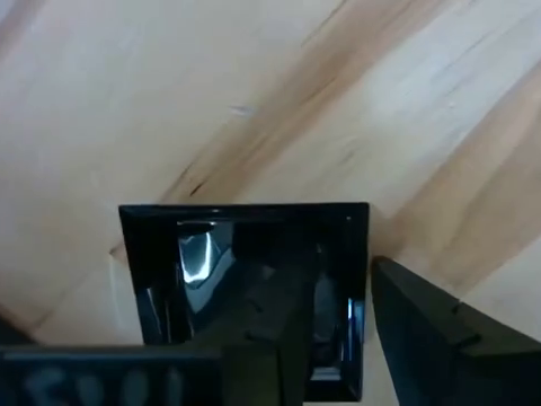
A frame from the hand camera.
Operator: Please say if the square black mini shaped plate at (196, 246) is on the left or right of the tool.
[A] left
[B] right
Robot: A
